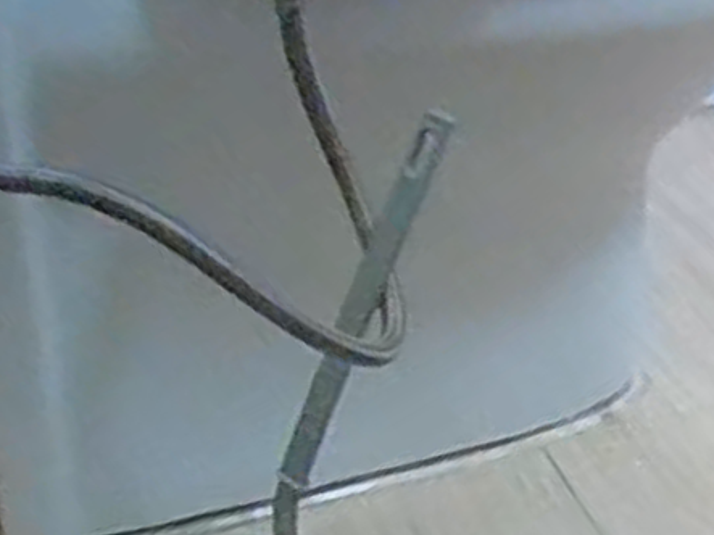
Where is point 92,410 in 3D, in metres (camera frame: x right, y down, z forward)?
(-0.166, 0.089, 0.732)

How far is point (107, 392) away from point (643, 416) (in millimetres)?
430

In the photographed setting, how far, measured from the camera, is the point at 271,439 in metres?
0.80

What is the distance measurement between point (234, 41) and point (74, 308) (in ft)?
0.66

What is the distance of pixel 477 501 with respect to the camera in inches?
33.01

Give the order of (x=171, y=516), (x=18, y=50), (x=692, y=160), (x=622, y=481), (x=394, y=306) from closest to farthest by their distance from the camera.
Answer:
(x=394, y=306)
(x=18, y=50)
(x=171, y=516)
(x=622, y=481)
(x=692, y=160)

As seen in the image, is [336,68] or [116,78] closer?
[336,68]

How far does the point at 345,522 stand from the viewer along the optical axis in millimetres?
812

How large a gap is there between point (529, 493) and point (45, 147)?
418 millimetres

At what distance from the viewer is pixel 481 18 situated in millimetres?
621

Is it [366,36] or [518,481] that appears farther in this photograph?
[518,481]

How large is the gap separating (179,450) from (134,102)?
230 mm

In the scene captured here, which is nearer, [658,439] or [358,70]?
[358,70]

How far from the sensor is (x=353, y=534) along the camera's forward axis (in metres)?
0.80

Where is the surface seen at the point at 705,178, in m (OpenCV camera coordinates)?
(0.435, -0.112, 1.461)

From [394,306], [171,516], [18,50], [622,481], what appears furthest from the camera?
[622,481]

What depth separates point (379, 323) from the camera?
573mm

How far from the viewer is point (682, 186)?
145.6 centimetres

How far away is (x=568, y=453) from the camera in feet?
2.92

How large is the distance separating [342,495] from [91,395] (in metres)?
0.20

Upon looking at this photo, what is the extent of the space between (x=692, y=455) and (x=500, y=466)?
155mm

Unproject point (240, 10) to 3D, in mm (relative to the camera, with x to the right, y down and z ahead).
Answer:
(-71, -157, 728)

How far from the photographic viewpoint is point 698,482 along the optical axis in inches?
34.77
